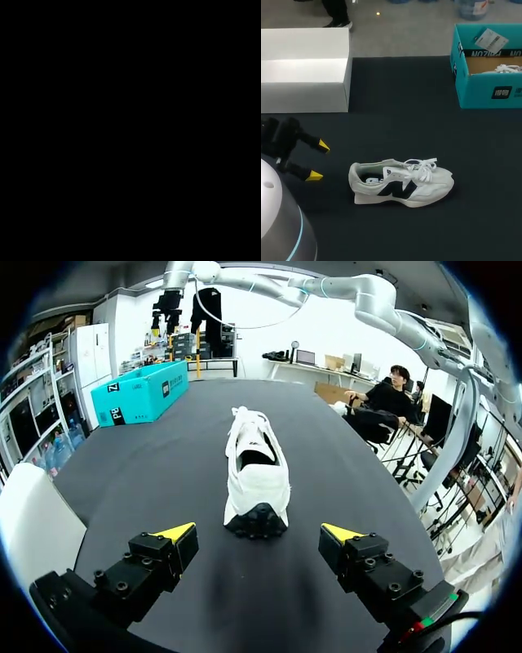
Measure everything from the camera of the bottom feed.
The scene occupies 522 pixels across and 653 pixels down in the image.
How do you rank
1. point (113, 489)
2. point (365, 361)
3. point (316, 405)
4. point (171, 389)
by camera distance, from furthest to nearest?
point (365, 361) > point (316, 405) > point (171, 389) > point (113, 489)

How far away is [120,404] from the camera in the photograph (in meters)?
0.41

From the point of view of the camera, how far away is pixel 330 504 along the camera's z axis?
280 millimetres

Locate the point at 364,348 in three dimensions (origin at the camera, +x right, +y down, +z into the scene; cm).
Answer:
(223.0, -237.0, 255.2)

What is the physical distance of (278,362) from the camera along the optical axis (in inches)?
94.62

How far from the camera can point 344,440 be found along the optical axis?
470 mm

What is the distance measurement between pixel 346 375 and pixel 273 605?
3.27 m

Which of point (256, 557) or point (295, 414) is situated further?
point (295, 414)

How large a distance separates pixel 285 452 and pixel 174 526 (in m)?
0.28

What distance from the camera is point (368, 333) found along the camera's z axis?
2327 mm

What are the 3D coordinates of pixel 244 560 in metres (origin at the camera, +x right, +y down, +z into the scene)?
(-0.020, 0.129, 0.198)

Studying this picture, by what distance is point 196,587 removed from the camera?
0.16 meters

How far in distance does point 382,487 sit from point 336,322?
140.20 inches

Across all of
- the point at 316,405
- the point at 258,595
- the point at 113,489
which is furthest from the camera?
the point at 316,405

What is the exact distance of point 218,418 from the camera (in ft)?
1.67

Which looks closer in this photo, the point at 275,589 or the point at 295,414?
the point at 275,589

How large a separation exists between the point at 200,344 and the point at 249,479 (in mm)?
2898

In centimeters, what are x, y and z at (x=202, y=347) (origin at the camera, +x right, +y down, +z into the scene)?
(-90.8, -181.9, 221.1)

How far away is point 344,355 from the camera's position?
261.9 cm

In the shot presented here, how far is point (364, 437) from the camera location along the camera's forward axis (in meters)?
1.29

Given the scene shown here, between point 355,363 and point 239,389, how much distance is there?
9.944 feet

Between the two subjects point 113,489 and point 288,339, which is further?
point 288,339

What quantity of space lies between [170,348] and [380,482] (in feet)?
10.27
